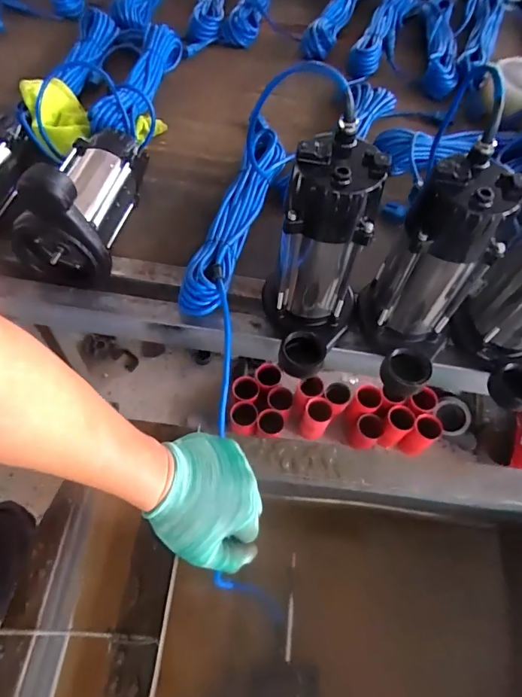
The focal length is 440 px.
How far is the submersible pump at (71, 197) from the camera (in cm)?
58.9
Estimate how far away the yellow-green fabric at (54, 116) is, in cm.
70.8
